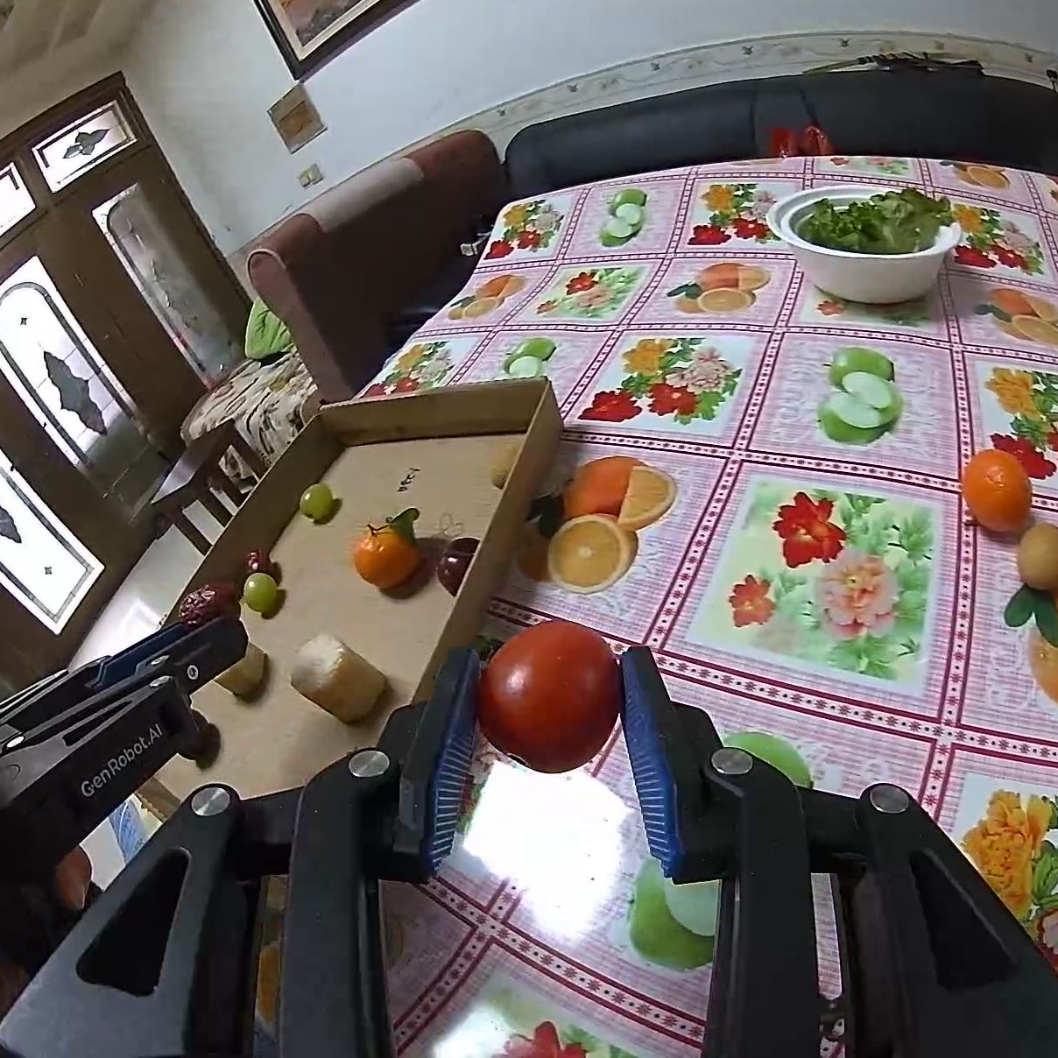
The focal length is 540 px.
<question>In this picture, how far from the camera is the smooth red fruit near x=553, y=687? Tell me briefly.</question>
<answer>I'd say 10.7 centimetres.</answer>
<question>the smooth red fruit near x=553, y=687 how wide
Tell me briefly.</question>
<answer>About 3.0 centimetres, judging by the image.</answer>
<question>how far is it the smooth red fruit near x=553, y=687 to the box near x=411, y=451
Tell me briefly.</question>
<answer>29.3 centimetres or so.</answer>
